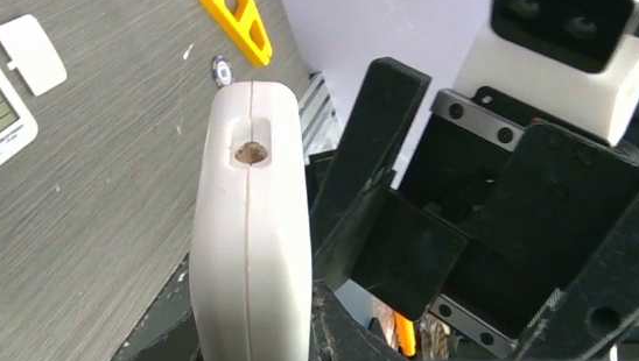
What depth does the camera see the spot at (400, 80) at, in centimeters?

18.3 cm

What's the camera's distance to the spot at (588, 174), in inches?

6.7 in

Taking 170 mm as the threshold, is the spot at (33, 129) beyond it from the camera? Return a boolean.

true

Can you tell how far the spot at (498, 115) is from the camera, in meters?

0.190 m

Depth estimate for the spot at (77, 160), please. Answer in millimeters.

370 mm

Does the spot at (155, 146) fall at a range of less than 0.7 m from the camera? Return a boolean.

true

